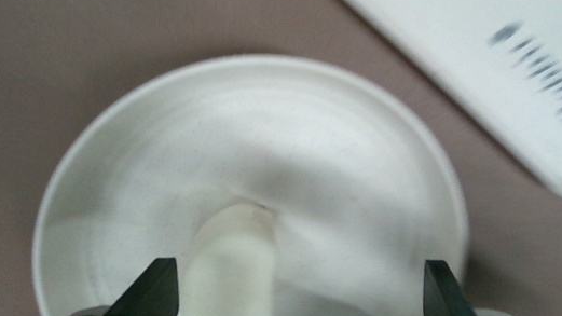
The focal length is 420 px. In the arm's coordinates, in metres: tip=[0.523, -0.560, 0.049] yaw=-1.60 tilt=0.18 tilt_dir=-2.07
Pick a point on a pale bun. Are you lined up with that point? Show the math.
Pale bun: at (232, 294)
Where the gripper would land: (291, 233)
Gap right in the image: about -0.028 m
Gap up in the image: about -0.008 m
Image right, in the arm's axes = (cos(yaw), sin(yaw)) = (cos(-1.60), sin(-1.60)) = (-0.029, -1.000)
Image up, in the arm's axes = (-sin(yaw), cos(yaw)) = (1.000, -0.029)
Move = gap right * image right + gap up * image up = -0.028 * (-0.029, -1.000) + (-0.008) * (1.000, -0.029) = (-0.007, 0.028) m
Target = tip + move = (0.523, -0.560) + (-0.007, 0.028) = (0.516, -0.532) m
Length of the move = sqrt((-0.007)^2 + 0.028^2) = 0.029 m
Lined up (within 0.02 m)? 0.029 >= 0.02, so no
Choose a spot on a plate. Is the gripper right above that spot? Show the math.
Plate: at (302, 73)
Where the gripper would land: (291, 233)
Gap right in the image: about 0.007 m
Gap up in the image: about 0.081 m
Image right, in the arm's axes = (cos(yaw), sin(yaw)) = (cos(-1.60), sin(-1.60)) = (-0.029, -1.000)
Image up, in the arm's axes = (-sin(yaw), cos(yaw)) = (1.000, -0.029)
Move = gap right * image right + gap up * image up = 0.007 * (-0.029, -1.000) + 0.081 * (1.000, -0.029) = (0.081, -0.009) m
Target = tip + move = (0.523, -0.560) + (0.081, -0.009) = (0.604, -0.569) m
Length of the move = sqrt(0.081^2 + (-0.009)^2) = 0.081 m
Lined up (within 0.02 m)? 0.081 >= 0.02, so no
